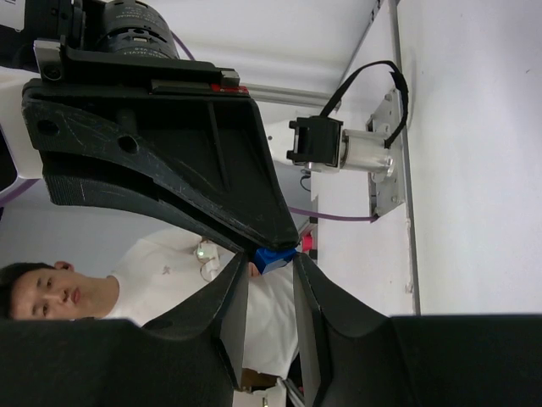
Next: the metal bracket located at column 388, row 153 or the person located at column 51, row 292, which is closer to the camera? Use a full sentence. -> Out of the metal bracket located at column 388, row 153 and the person located at column 51, row 292, closest to the camera is the metal bracket.
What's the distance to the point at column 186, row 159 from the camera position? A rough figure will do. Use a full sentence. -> From the lens, the point at column 186, row 159 is about 148 mm away.
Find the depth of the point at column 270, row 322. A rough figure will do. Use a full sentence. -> From the lens, the point at column 270, row 322 is about 1035 mm away.
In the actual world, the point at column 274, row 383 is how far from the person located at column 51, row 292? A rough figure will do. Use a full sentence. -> The distance of the point at column 274, row 383 from the person located at column 51, row 292 is about 779 mm.
